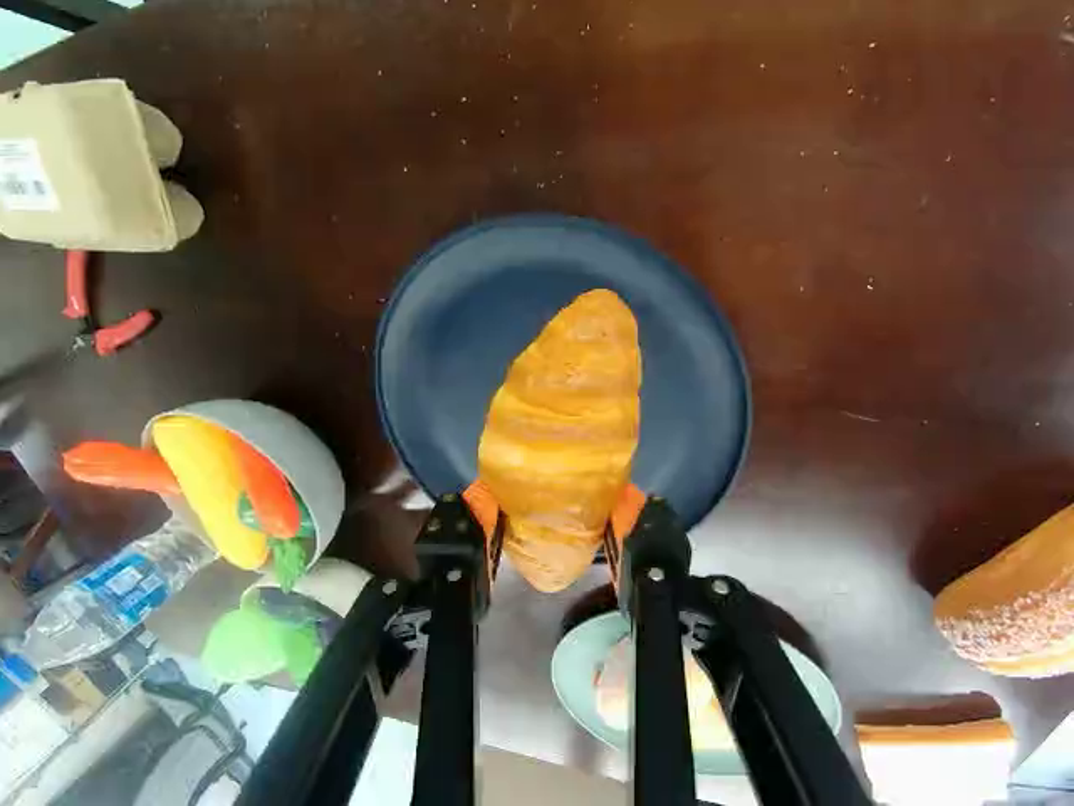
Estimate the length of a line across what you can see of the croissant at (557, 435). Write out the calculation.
Real size ≈ 5.5 cm
Edge pixels: (487, 416), (631, 456)
Size in pixels = sqrt((631 - 487)^2 + (456 - 416)^2) = 149 px
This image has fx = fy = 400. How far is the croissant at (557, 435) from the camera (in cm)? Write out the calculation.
Distance from the camera = focal length * real size / size in pixels = 400 * 5.5 / 149 = 14.8 cm
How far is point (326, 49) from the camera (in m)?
0.213
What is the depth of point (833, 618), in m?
0.304
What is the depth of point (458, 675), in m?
0.098
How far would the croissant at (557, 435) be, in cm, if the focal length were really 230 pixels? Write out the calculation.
Distance from the camera = focal length * real size / size in pixels = 230 * 5.5 / 149 = 8.5 cm
